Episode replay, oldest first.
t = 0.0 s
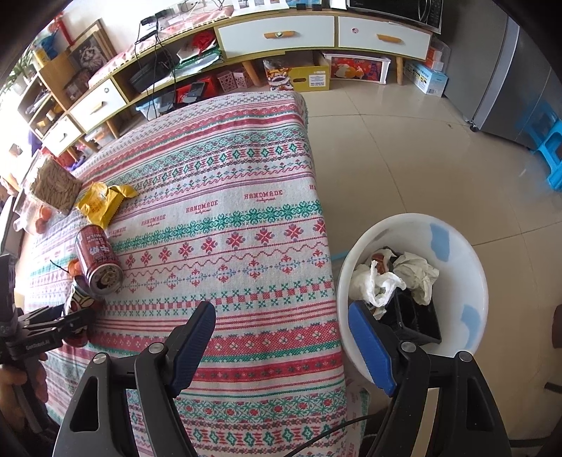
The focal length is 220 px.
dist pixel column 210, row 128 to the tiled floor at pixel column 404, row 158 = 632 mm.
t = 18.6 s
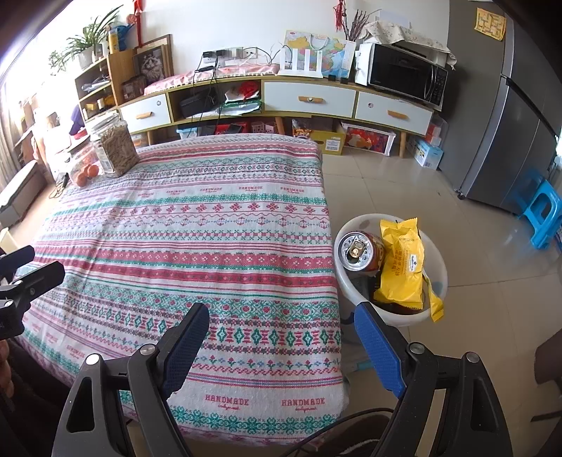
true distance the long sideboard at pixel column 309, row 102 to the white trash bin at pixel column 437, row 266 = 1021 mm.
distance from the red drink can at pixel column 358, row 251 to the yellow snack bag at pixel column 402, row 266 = 75 mm.
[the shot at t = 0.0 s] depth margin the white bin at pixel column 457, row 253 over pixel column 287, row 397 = 44 mm.
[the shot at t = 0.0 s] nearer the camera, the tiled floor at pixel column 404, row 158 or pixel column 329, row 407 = Pixel column 329, row 407.
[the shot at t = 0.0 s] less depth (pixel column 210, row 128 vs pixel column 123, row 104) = Pixel column 210, row 128.
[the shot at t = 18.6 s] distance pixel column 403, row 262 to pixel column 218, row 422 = 289 mm.
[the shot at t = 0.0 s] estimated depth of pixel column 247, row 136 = 260 mm.
